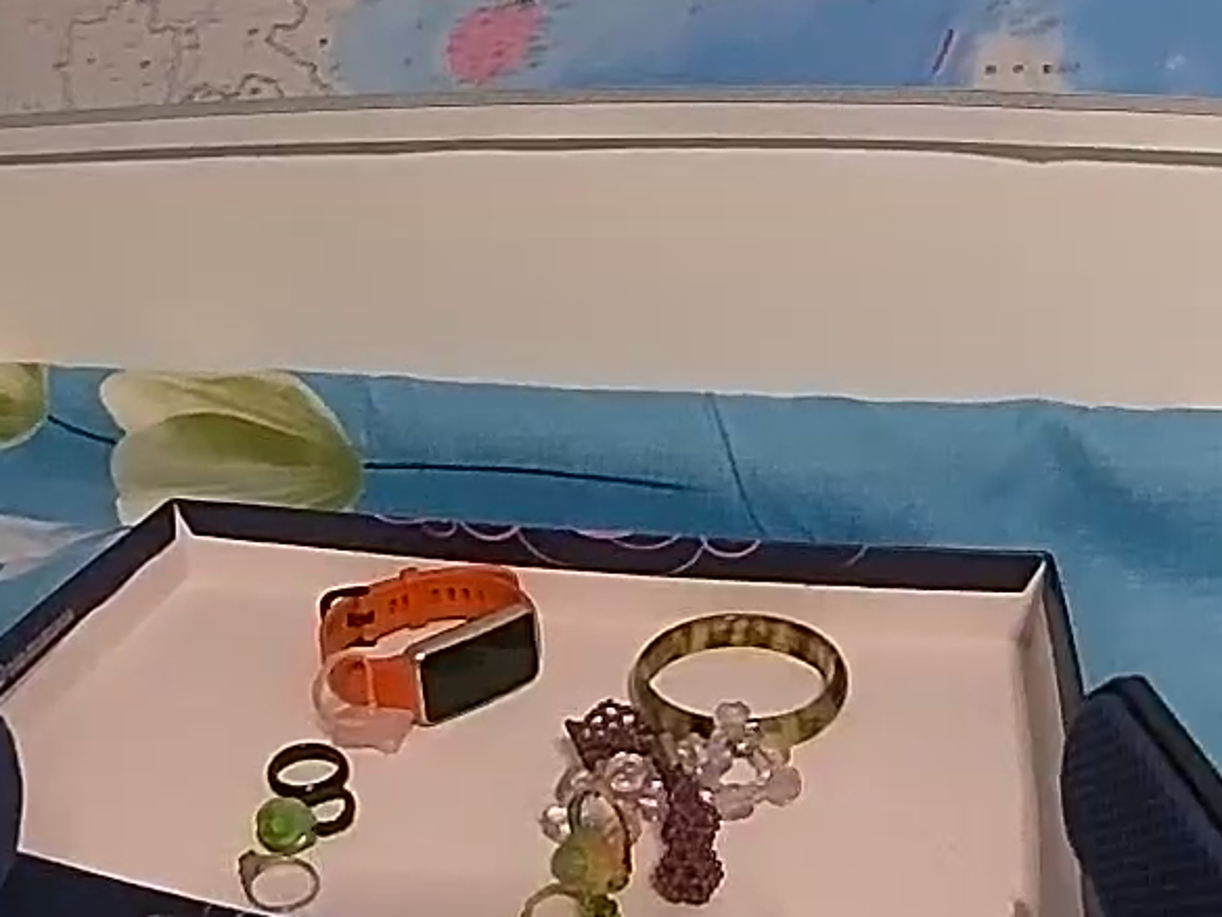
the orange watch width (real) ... 6.6 centimeters
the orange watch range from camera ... 35.8 centimeters
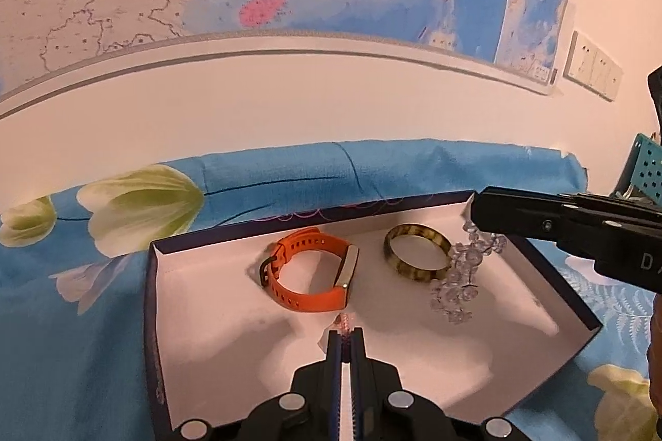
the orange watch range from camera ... 23.8 centimeters
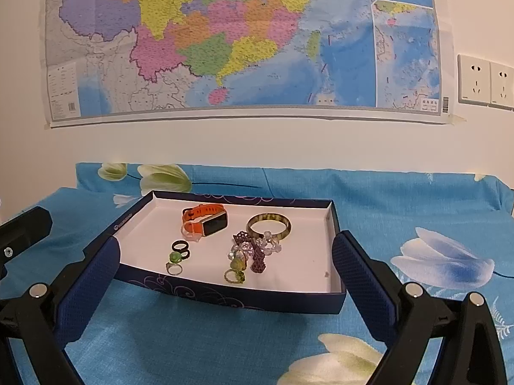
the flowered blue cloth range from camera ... 17.6 centimeters
